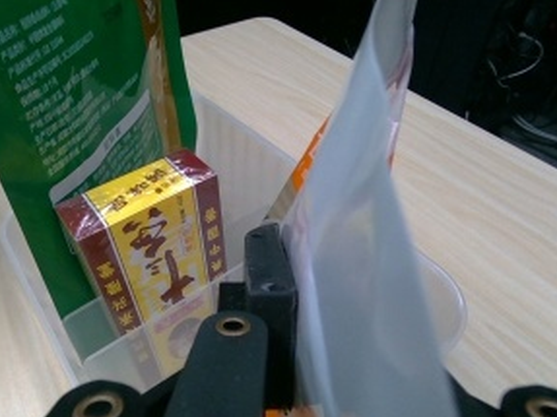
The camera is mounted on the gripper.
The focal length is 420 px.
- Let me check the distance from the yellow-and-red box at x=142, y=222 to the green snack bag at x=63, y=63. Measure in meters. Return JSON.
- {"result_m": 0.057}
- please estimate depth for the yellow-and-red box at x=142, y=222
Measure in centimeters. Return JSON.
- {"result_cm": 15.1}
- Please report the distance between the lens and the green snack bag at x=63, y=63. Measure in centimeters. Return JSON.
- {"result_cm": 13.2}
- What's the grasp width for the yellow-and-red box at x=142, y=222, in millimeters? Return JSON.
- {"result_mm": 57}
